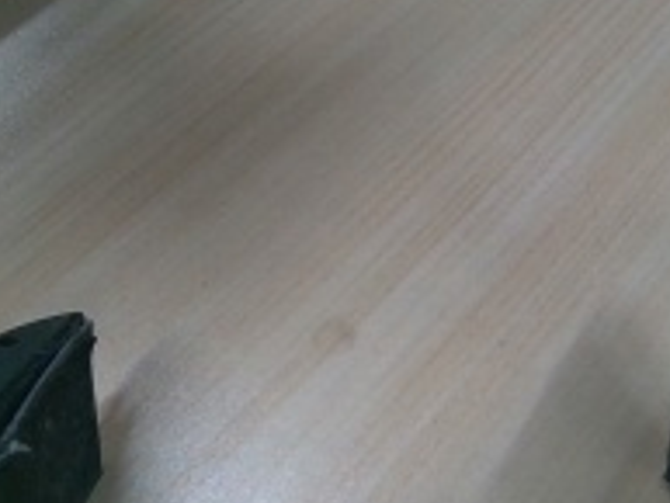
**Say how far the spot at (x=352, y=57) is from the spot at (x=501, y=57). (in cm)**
Approximately 2.8 cm.

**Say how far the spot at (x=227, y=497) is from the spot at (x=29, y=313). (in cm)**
Approximately 4.2 cm.

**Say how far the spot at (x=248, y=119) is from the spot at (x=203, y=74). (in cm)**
Approximately 1.4 cm.

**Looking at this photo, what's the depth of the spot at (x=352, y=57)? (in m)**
Estimated at 0.143 m.

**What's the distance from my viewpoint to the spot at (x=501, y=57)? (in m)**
0.144 m, roughly.

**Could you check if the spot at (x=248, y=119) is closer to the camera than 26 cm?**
yes

